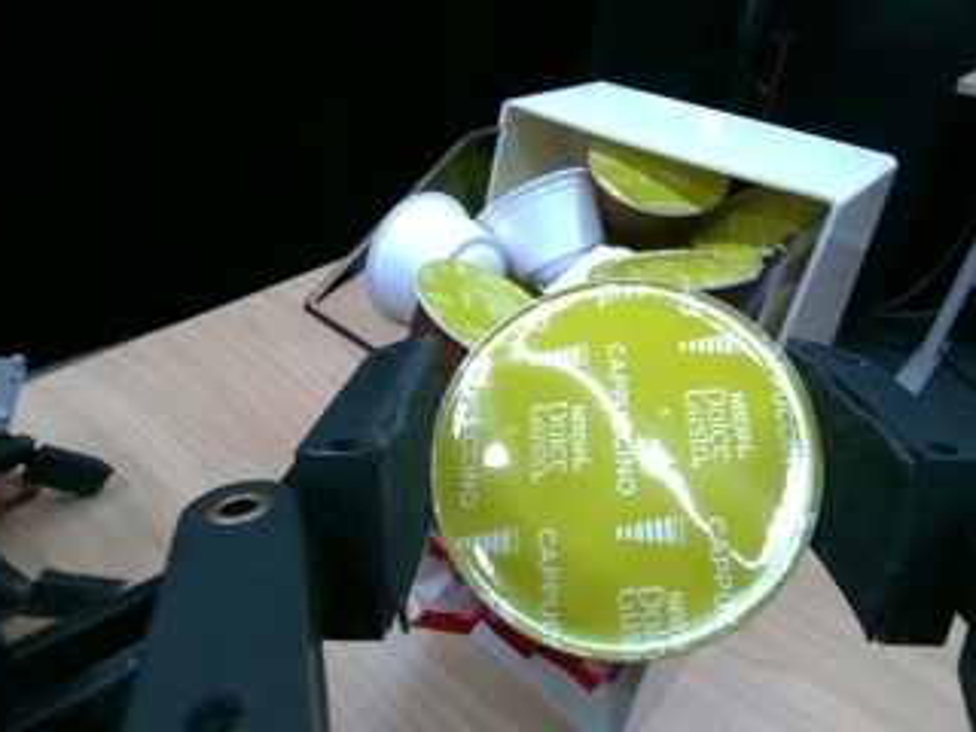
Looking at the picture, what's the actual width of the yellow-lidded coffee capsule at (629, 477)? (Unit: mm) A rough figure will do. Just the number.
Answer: 45
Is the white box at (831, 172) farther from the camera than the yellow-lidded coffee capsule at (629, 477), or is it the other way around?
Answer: white box
